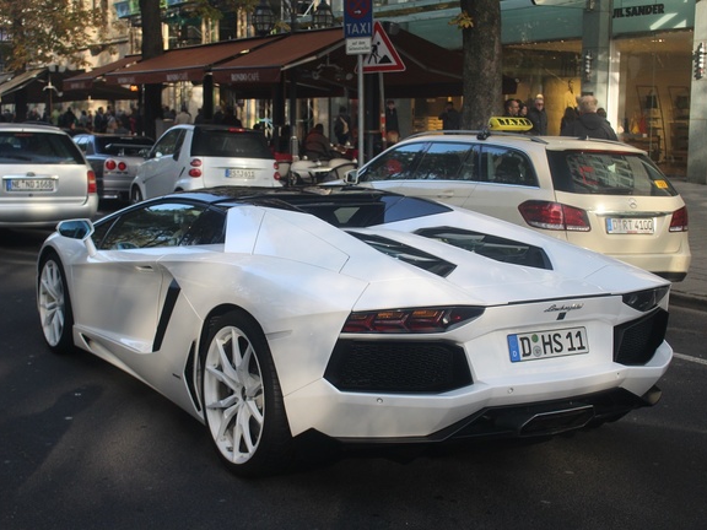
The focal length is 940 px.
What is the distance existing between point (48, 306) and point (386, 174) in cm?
445

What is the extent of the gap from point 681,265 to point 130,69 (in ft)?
61.3

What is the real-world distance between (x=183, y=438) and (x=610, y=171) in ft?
16.8

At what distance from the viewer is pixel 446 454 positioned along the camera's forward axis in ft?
12.9

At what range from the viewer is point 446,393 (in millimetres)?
3659

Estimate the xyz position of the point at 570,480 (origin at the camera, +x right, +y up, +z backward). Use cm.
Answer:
(98, -98, -427)

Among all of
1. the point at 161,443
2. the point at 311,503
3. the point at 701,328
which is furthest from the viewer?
the point at 701,328

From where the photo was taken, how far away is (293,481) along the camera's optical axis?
4166 millimetres

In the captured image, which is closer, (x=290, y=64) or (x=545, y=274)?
(x=545, y=274)

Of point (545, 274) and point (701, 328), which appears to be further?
point (701, 328)

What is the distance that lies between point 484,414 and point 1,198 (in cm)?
943

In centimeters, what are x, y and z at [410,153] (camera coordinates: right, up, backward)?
(60, 116, -981)

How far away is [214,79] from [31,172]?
9.19 meters

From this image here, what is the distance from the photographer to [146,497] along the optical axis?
4014 mm

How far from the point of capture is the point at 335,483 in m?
4.17

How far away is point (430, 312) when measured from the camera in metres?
3.67

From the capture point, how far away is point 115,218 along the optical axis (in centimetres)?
594

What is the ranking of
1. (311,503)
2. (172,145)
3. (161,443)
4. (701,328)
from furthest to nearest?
1. (172,145)
2. (701,328)
3. (161,443)
4. (311,503)

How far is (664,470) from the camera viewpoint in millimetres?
4424

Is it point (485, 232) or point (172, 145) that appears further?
point (172, 145)

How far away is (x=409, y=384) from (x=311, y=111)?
32.5 meters

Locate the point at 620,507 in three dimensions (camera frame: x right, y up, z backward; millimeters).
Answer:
(1128, -1024, -3972)

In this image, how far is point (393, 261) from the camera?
157 inches
